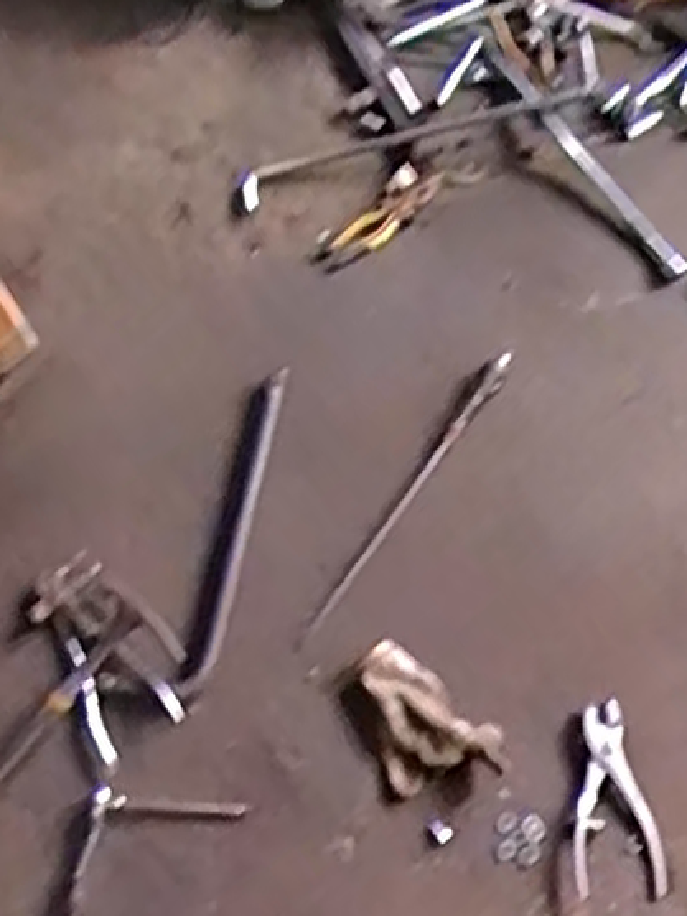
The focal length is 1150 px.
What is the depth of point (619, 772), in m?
1.262
